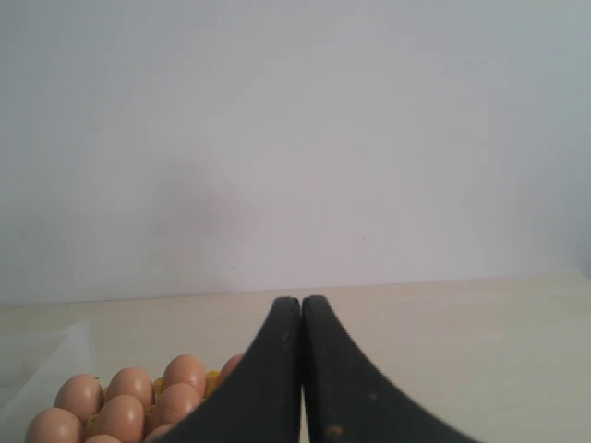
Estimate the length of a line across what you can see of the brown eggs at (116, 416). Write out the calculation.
Real span ≈ 3.7 cm
Edges: (99, 412), (144, 423)
Span in the image = sqrt((144 - 99)^2 + (423 - 412)^2) = 46 px
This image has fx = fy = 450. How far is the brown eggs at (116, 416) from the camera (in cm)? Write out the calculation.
Depth = focal length * real span / span in the image = 450 * 3.7 / 46 = 36.2 cm
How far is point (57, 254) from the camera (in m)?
0.715
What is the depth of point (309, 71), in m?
0.632
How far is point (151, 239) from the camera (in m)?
0.709
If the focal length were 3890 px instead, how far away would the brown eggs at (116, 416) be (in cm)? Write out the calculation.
Depth = focal length * real span / span in the image = 3890 * 3.7 / 46 = 312.9 cm
